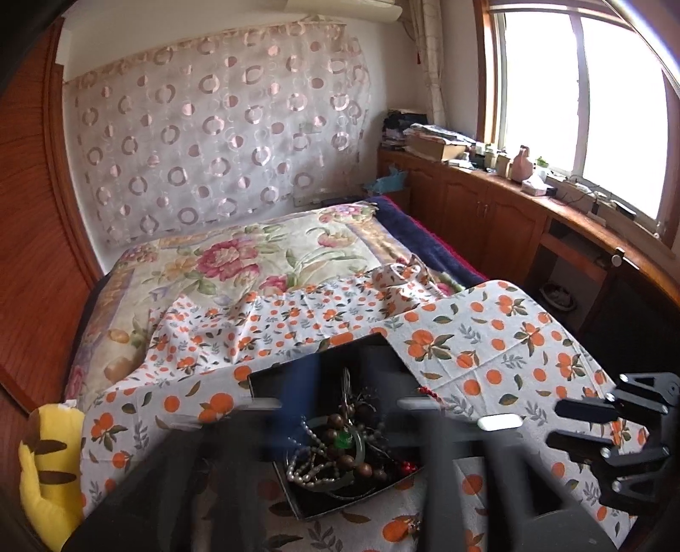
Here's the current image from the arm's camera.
Q: Does the camera see pixel (368, 132) from a shorter distance than pixel (303, 470)? Return JSON.
A: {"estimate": false}
Q: Is the camera closer to pixel (175, 415) than to pixel (387, 229)? Return JSON.
A: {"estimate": true}
Q: please estimate depth for pixel (334, 431)
Measure in metres. Return JSON.
A: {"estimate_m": 0.184}
Q: Which sits closer to the camera, pixel (149, 365) or pixel (216, 136), in this frame? Return JSON.
A: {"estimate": "pixel (149, 365)"}
Q: Length of the straight line joining pixel (334, 431) and pixel (303, 470), in metres? Return JSON.
A: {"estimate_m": 0.044}
Q: I'm wondering how far pixel (368, 132) is from pixel (387, 229). Measure in metres. Return JSON.
A: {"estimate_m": 1.197}
